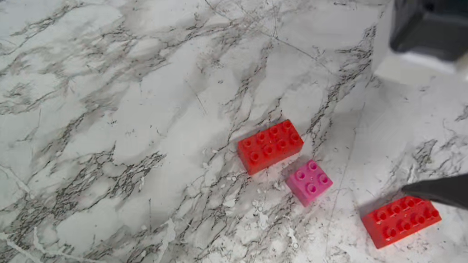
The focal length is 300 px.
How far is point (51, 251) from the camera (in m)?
0.276
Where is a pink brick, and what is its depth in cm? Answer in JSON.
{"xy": [309, 181], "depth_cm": 29.1}
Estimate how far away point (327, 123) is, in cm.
33.8
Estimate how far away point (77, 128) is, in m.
0.324
